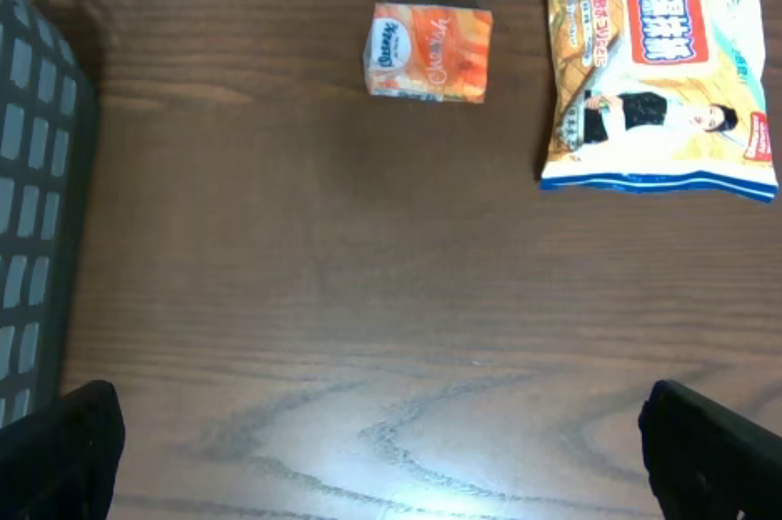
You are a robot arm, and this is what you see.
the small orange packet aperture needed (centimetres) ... 7.3
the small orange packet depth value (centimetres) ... 32.8
